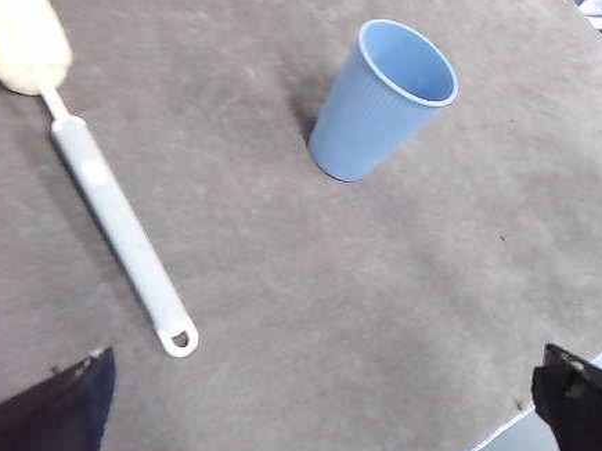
**What depth does the camera see the surface at column 599, row 259 at? No need to be exact.**
61 centimetres

**Which is farther out, the surface at column 224, row 408 or the surface at column 208, row 83?**
the surface at column 208, row 83

**I'd like the distance from the camera to the surface at column 458, row 145. No need to be exact.**
61 centimetres

